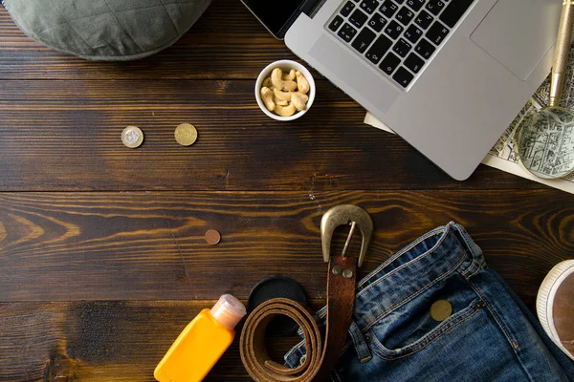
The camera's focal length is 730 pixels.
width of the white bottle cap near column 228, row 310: 2.9 centimeters
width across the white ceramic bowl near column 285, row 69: 5.9 centimeters
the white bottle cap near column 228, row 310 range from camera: 71.1 centimeters
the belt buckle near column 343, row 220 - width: 5.5 centimeters
